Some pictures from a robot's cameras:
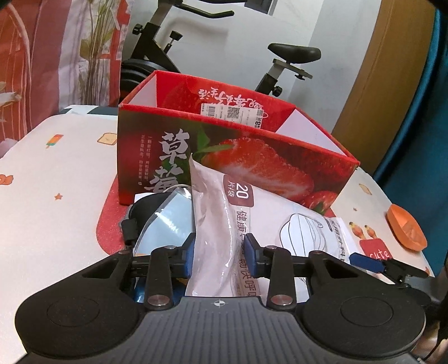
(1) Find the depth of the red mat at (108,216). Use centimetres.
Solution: It's roughly 22.6 cm from the lens.
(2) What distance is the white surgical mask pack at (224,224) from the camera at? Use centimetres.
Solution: About 15.2 cm.
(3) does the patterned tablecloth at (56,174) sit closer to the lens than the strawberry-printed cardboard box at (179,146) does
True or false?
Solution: false
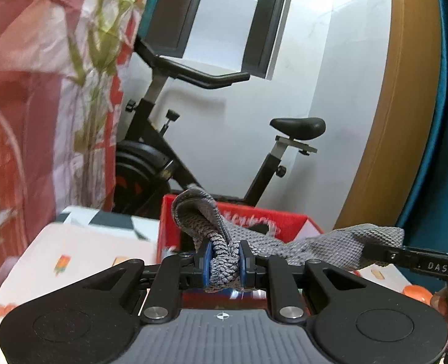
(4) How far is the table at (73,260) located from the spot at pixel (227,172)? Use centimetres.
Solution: About 100.8 cm.
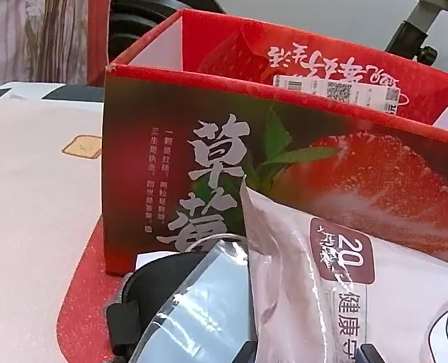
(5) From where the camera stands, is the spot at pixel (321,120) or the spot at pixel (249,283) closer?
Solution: The closer one is the spot at pixel (249,283).
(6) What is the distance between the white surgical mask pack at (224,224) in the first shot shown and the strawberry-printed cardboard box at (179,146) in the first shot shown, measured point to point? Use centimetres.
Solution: Somewhere around 9.6 cm.
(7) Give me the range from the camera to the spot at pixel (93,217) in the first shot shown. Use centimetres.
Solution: Around 21.7 cm.
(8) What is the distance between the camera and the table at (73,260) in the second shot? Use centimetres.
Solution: It's roughly 34.1 cm from the lens.
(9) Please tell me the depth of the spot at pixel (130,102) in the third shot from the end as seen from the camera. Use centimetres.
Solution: 19.5 cm.
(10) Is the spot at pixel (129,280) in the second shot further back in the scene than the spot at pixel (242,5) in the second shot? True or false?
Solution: false
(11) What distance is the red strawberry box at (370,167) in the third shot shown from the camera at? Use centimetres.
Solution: Somewhere near 21.0 cm.
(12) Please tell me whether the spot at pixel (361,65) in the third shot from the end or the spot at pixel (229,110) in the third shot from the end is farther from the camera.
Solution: The more distant is the spot at pixel (361,65) in the third shot from the end.
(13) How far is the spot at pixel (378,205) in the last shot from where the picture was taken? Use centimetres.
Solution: Roughly 22.1 cm from the viewpoint.
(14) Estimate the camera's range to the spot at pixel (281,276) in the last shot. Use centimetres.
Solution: Somewhere near 16.0 cm.
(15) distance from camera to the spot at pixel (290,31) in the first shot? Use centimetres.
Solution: 91.4 cm or so.
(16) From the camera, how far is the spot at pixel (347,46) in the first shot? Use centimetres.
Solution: It's roughly 63.3 cm from the lens.
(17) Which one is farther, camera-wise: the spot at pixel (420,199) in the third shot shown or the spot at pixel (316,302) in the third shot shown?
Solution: The spot at pixel (420,199) in the third shot shown is further away.
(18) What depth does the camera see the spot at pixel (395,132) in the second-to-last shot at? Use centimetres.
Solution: About 65.6 cm.
